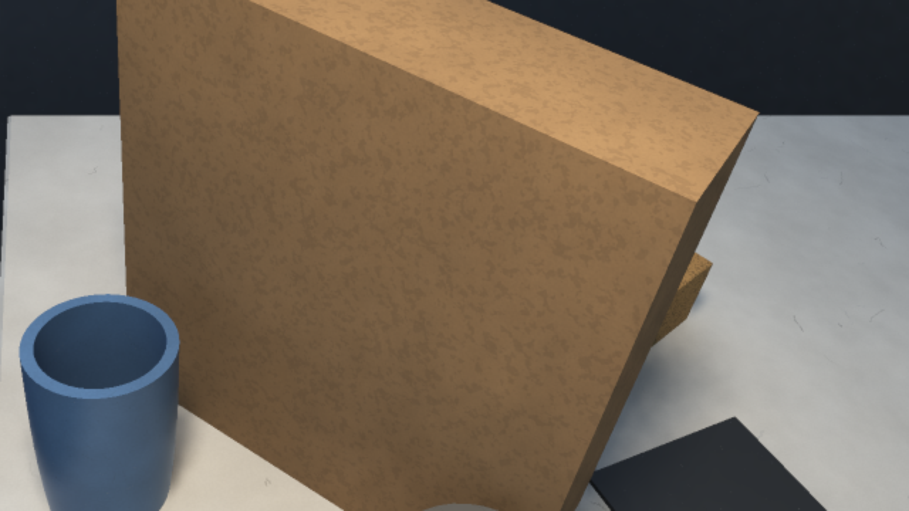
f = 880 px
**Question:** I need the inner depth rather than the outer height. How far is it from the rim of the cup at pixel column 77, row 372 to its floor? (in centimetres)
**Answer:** 6.5

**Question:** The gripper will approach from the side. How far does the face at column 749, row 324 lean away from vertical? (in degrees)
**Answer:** 90

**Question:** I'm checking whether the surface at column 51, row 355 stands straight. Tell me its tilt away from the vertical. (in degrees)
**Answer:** 0

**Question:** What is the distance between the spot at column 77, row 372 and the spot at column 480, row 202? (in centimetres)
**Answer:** 16.2

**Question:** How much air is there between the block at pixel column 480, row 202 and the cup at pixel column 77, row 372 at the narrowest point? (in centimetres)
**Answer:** 2.1

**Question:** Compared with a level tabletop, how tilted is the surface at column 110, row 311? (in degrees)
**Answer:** 90

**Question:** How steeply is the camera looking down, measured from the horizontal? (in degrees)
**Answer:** 37

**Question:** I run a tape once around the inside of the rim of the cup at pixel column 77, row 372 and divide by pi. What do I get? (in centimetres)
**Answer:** 3.9

